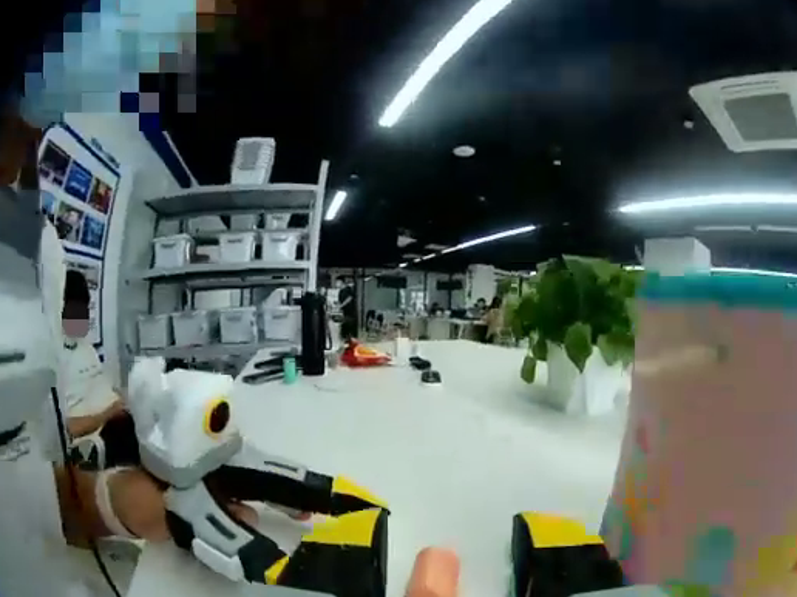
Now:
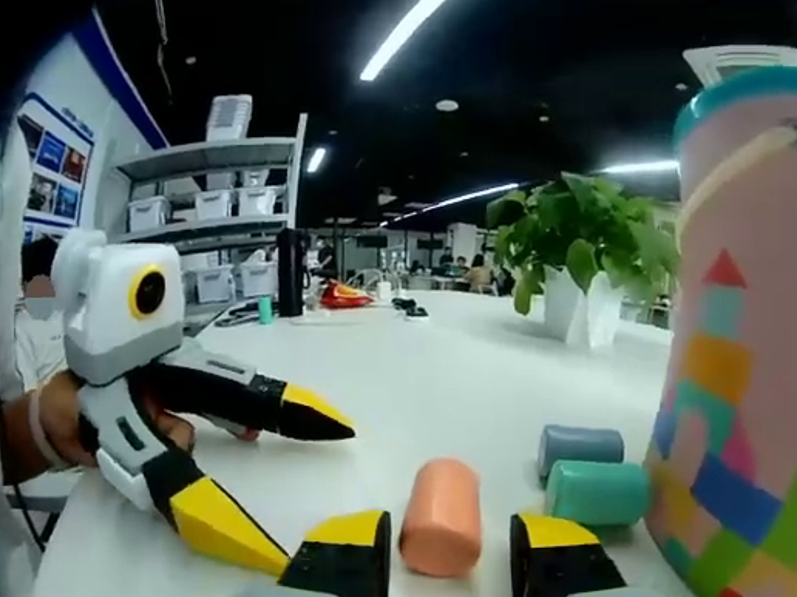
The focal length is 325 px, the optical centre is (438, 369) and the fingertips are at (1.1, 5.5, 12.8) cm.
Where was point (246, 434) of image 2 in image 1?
[300, 515]
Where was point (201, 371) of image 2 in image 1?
[261, 470]
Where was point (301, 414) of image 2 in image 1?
[349, 501]
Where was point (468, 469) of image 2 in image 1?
[456, 557]
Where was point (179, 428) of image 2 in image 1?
[244, 512]
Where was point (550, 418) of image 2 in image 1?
[535, 498]
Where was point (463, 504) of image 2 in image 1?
[449, 580]
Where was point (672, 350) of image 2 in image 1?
[618, 470]
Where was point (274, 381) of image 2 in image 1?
[323, 476]
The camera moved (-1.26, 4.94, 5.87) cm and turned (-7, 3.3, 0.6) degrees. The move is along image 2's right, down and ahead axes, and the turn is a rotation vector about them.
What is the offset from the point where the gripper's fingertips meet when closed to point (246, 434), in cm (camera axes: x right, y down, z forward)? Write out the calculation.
Same point in image 1: (300, 515)
Lens distortion: too large to triangulate
Depth ≈ 18.2 cm
Right of the camera ≈ -12.5 cm
Down from the camera ≈ 4.3 cm
From the fingertips = (right, down, depth) - fingertips = (-12.5, 4.3, 18.2) - (1.1, 5.5, 12.8) = (-13.6, -1.2, 5.4) cm
Is that point where the fingertips would close? no
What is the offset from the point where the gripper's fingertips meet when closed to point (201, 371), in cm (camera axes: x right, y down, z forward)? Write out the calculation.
Same point in image 1: (261, 470)
Lens distortion: too large to triangulate
Depth ≈ 14.1 cm
Right of the camera ≈ -12.8 cm
Down from the camera ≈ 0.1 cm
From the fingertips = (right, down, depth) - fingertips = (-12.8, 0.1, 14.1) - (1.1, 5.5, 12.8) = (-13.9, -5.4, 1.3) cm
Is that point where the fingertips would close? no
